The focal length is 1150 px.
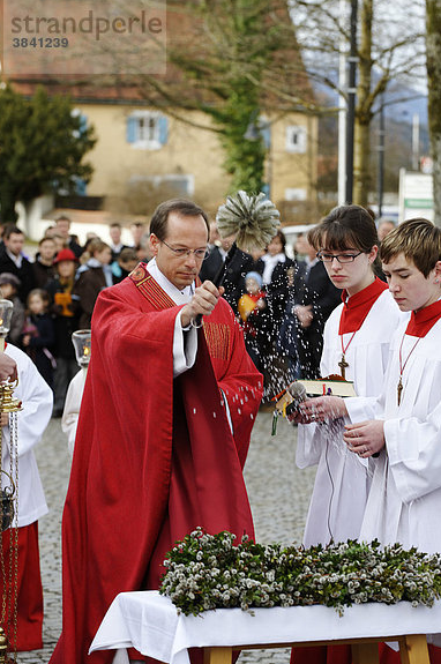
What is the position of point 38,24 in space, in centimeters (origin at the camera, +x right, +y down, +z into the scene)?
(-338, -571, 2143)

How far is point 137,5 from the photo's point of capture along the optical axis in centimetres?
2416

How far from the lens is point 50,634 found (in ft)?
21.0

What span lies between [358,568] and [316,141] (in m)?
31.7

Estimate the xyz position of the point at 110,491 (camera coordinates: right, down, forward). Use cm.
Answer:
(-46, 66, 475)

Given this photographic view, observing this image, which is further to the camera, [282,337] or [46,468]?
[46,468]

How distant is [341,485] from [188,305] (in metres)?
1.20

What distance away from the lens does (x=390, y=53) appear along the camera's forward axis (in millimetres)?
20664

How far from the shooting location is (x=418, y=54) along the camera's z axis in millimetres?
20398

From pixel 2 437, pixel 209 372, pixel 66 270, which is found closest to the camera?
pixel 209 372

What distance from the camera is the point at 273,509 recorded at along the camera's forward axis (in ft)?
31.2

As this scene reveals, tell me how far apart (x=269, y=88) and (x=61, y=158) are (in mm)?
19716

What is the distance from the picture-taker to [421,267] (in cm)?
433

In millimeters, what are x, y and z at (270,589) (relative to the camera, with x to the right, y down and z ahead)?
(156, 799, 3566)

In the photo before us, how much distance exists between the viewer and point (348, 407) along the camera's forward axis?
4745 mm

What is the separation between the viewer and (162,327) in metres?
4.47

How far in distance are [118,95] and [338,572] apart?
4319cm

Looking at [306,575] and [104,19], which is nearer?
[306,575]

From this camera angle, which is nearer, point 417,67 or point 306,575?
point 306,575

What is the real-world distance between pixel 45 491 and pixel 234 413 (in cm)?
576

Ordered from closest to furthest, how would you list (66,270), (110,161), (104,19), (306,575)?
(306,575), (66,270), (104,19), (110,161)

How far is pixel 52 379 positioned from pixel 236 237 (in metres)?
10.3

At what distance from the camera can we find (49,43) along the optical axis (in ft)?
82.0
